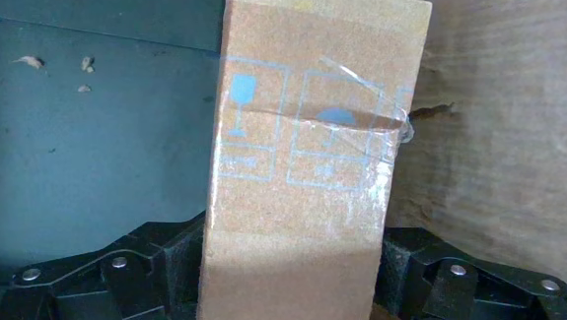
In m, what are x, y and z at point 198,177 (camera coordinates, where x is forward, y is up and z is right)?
(0.282, -0.012, -0.057)

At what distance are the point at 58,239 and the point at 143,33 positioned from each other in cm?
14.5

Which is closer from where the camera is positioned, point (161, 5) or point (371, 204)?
point (371, 204)

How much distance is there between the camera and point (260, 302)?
12.2cm

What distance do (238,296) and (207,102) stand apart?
0.18 metres

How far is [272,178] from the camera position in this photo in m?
0.12

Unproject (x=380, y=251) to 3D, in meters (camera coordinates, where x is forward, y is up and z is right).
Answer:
(0.125, -0.027, 0.028)

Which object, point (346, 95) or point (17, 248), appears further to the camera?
point (17, 248)

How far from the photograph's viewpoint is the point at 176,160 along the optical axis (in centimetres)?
27.8

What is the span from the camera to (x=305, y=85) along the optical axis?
11.5cm

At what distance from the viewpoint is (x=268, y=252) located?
0.12 metres

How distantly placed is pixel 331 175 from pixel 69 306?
74 mm

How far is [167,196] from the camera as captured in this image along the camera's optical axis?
28.1 cm

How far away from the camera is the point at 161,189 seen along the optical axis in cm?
27.9

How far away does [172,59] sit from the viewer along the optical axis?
267 millimetres

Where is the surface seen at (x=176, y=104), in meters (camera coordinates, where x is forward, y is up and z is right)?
(0.272, 0.035, -0.069)

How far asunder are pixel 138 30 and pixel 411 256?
21.3 cm

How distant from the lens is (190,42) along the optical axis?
0.27m

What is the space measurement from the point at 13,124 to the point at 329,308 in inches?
9.19

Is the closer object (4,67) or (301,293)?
(301,293)

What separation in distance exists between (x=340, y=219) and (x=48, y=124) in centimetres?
21.7
